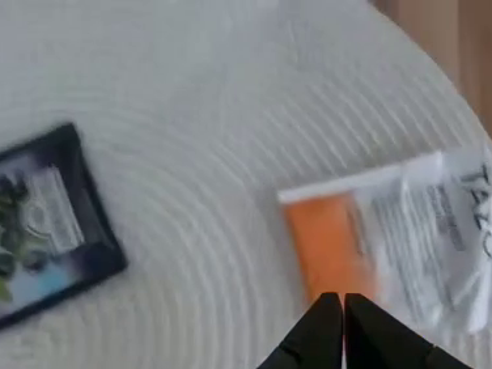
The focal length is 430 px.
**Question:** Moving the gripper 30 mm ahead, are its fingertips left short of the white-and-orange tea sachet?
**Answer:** yes

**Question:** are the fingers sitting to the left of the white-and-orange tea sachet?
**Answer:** yes

